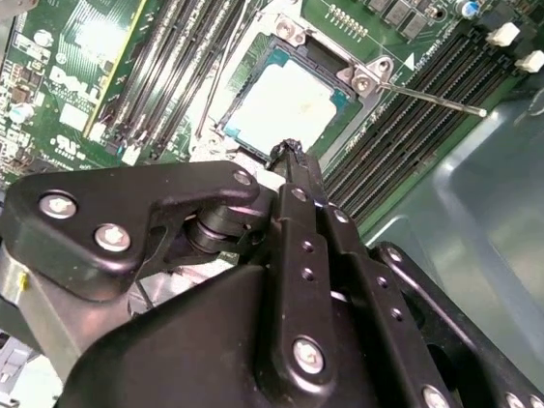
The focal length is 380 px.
* **3D distance between the surface at (540,6) and the surface at (284,77):** 123 mm.
* **lens-to-surface at (128,253) distance:** 69 mm.
* **straight-line distance the surface at (86,183) to the surface at (146,78):** 132 mm.
* **depth of the surface at (284,77):** 188 mm.
* **the surface at (540,6) depth:** 176 mm.
* **the surface at (481,279) distance from lens:** 165 mm.
* **the surface at (439,42) distance to camera:** 185 mm.
* **the surface at (86,183) or the surface at (146,78) farther away:** The surface at (146,78).
